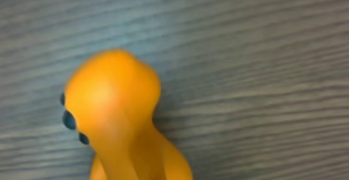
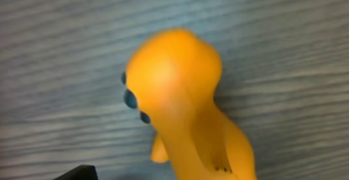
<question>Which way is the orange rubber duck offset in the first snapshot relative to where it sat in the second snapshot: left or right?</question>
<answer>Left.</answer>
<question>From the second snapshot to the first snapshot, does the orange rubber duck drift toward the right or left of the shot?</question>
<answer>Left.</answer>
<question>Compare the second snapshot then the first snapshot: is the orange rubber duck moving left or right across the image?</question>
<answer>Left.</answer>
